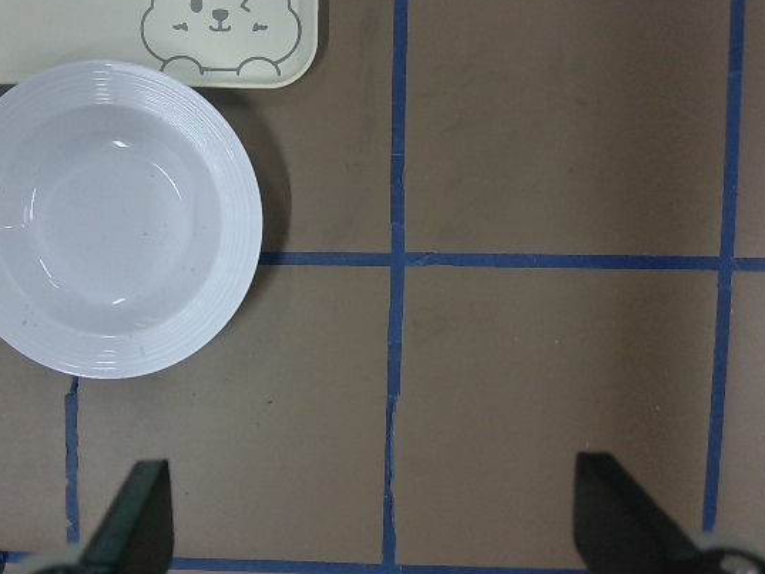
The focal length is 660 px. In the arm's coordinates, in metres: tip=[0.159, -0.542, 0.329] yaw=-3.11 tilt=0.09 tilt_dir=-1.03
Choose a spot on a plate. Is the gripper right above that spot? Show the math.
Plate: at (104, 238)
Going straight down, the gripper lands at: (358, 304)
Gap right in the picture: about -0.187 m
Gap up in the picture: about 0.053 m
Picture right, in the arm's axes = (cos(yaw), sin(yaw)) = (cos(-3.11), sin(-3.11)) = (-1.000, -0.032)
Picture up, in the arm's axes = (-sin(yaw), cos(yaw)) = (0.032, -1.000)
Move = gap right * picture right + gap up * picture up = -0.187 * (-1.000, -0.032) + 0.053 * (0.032, -1.000) = (0.189, -0.047) m
Goal = tip + move = (0.159, -0.542) + (0.189, -0.047) = (0.348, -0.589) m
Length of the move = sqrt(0.189^2 + (-0.047)^2) = 0.195 m
Lined up (within 0.02 m)? 0.195 >= 0.02, so no
